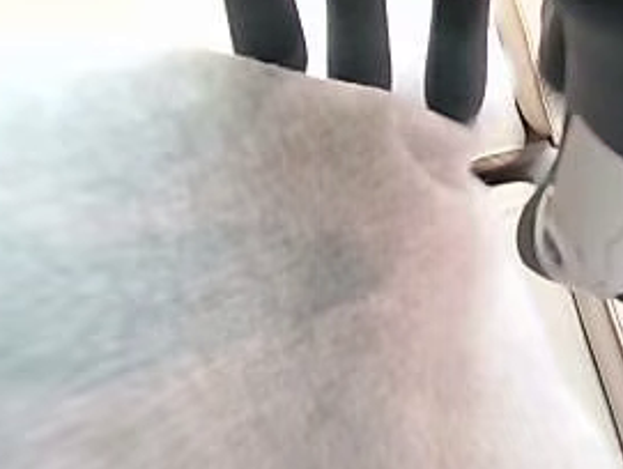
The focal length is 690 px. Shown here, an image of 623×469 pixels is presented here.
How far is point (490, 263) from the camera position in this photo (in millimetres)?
123

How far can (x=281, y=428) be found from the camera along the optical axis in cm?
10.8

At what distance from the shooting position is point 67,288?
4.49 inches

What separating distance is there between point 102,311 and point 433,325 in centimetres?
5.1

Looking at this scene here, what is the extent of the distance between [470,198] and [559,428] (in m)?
0.043

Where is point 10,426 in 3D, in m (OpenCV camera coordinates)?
(-0.038, 0.024, 0.105)

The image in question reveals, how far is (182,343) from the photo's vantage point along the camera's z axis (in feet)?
0.369

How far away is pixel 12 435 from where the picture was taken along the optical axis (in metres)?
0.104

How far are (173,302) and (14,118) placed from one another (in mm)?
42

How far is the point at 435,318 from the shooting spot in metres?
0.118

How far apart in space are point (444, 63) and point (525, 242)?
6.6cm

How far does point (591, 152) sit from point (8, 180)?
9.2 cm

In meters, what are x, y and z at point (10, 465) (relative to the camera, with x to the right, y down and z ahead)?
(-0.037, 0.028, 0.103)

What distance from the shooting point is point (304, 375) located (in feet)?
0.368

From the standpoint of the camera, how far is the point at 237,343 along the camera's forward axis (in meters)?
0.114

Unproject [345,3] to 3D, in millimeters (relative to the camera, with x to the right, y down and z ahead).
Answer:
(7, -53, 155)

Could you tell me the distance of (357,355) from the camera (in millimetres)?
115

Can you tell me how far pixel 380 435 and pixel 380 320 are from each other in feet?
0.057
